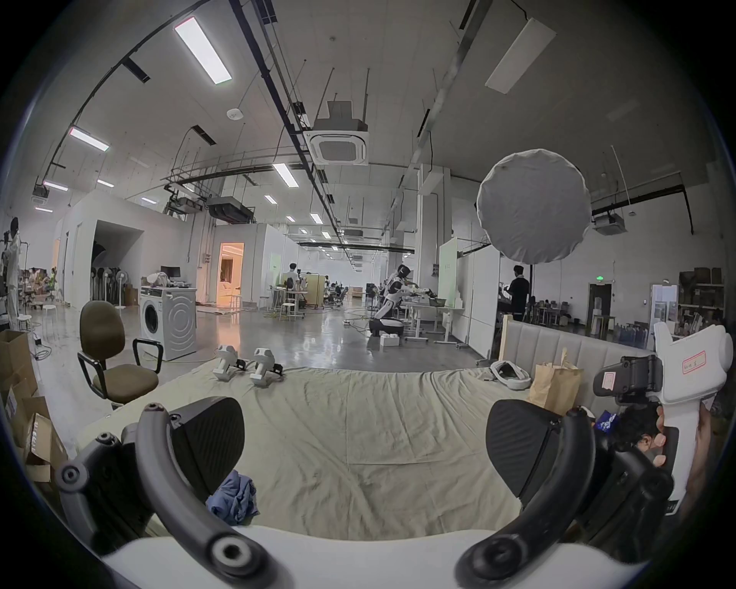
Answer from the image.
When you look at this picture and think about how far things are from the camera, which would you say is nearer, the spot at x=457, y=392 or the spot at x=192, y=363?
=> The spot at x=457, y=392.
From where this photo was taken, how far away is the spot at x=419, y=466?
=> 49.6 centimeters.
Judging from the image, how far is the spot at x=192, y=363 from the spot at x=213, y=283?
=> 549.9 centimeters.
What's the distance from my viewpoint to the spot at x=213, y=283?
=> 616.8 centimeters.
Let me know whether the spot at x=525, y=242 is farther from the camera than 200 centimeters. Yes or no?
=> No.
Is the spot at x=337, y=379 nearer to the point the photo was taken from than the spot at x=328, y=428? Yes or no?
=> No.
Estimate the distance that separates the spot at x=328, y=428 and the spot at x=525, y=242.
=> 158.6 centimeters.
